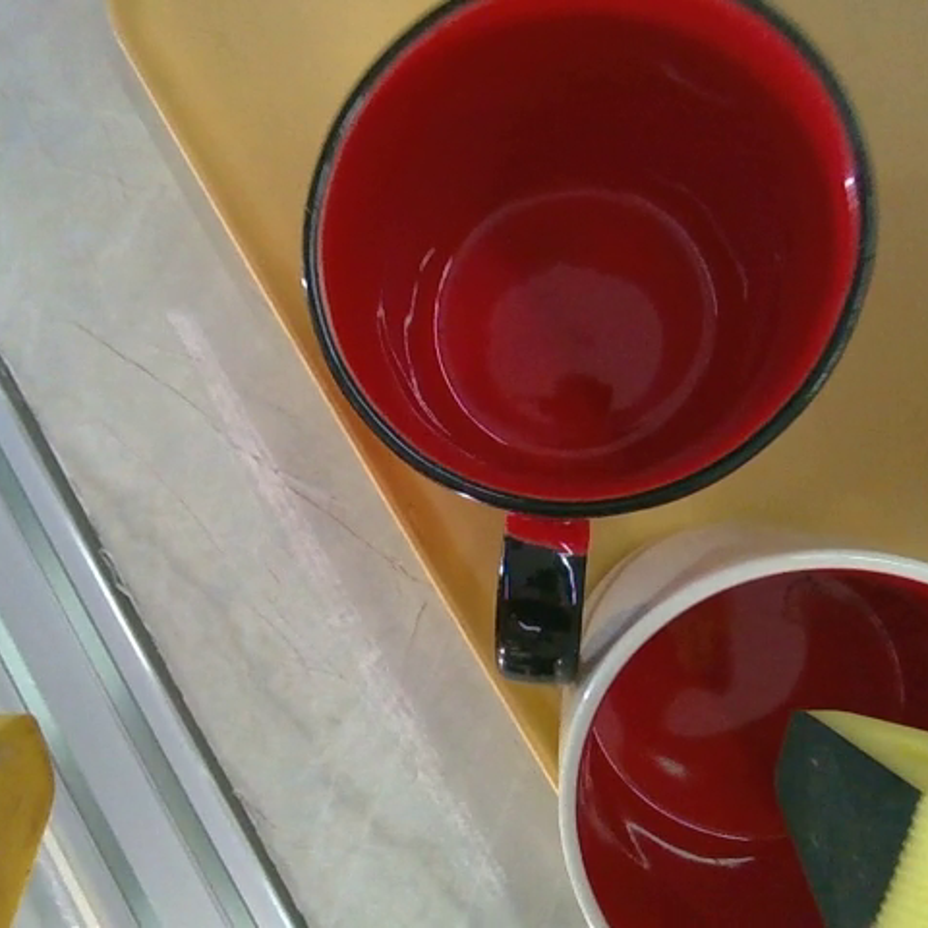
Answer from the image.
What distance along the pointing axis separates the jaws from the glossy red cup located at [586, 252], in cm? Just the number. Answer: 13.2
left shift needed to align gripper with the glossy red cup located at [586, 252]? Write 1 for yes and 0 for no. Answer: 0
